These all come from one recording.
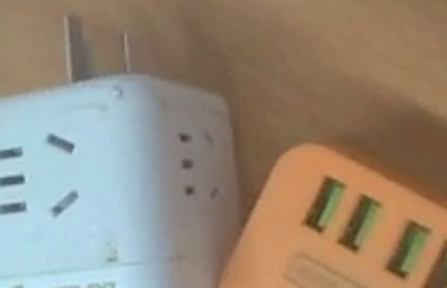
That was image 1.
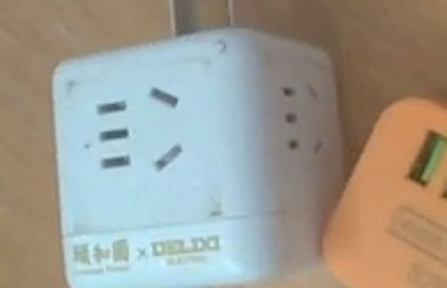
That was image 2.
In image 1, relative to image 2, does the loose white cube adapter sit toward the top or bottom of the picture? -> bottom
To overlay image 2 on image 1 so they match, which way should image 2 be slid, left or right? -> left
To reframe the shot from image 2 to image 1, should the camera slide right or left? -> right
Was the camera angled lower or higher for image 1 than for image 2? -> higher
